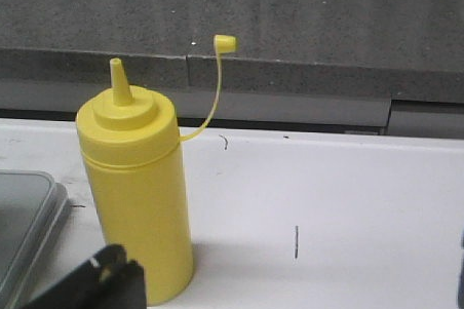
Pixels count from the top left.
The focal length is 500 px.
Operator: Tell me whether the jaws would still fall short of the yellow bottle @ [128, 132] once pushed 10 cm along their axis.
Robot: yes
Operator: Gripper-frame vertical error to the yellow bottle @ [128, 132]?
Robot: 3.2 cm down
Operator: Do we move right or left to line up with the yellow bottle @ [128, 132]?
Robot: left
